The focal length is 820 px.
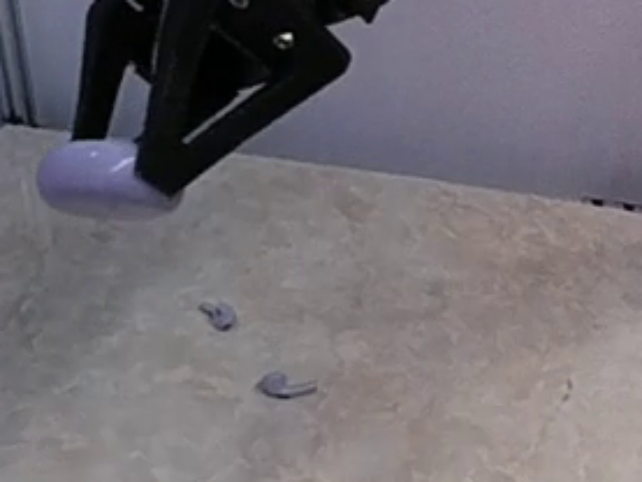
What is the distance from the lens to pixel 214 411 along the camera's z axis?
470 millimetres

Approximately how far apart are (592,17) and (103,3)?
0.525 m

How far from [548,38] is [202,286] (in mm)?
384

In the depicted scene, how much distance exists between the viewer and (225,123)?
24.6 centimetres

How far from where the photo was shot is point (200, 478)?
1.388 feet

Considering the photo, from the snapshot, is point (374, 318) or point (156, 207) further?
point (374, 318)

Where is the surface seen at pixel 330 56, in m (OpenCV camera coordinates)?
(0.004, -0.059, 0.261)

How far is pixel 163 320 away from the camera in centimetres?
54.4

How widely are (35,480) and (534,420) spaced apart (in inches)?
11.15

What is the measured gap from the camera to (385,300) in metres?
0.569

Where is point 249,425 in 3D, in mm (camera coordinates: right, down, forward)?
(-39, 105, 459)

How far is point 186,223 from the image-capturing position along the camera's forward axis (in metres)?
0.659

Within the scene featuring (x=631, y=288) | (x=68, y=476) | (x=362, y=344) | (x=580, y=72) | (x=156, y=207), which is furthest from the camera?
(x=580, y=72)

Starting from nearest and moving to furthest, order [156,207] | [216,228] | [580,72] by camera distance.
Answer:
[156,207]
[216,228]
[580,72]

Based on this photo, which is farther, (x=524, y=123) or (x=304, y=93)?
(x=524, y=123)

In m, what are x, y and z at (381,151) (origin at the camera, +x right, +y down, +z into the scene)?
(0.061, -0.089, 0.821)

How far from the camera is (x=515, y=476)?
1.394ft

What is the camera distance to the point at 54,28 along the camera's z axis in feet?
2.838

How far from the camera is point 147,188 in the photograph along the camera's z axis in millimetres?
239

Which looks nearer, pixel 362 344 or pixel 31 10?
pixel 362 344

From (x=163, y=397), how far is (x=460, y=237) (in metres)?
0.276

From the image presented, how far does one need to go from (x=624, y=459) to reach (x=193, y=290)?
31.3 cm

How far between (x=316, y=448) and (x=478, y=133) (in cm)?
42.6
